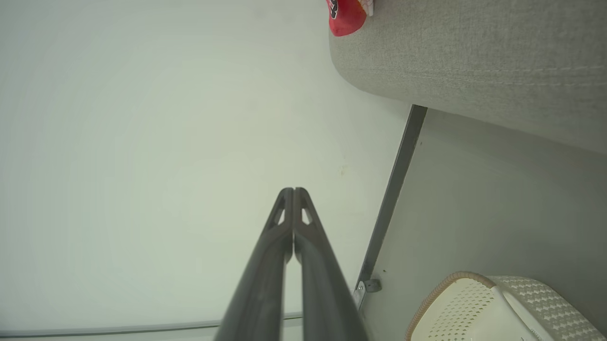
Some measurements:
Q: Depth estimate for the seat at x=473, y=57, please.
A: Depth: 158 millimetres.
Q: Where along the depth axis is the surface at x=501, y=174, counting from the camera?
A: Maybe 440 millimetres.
Q: quick q: the surface at x=86, y=182 under 350 millimetres from the cam?
A: no
Q: Is the clothing at x=345, y=14 less than 420 millimetres out from the lens?
A: yes
Q: How far back from the lens is the surface at x=514, y=272?
A: That's 417 millimetres.
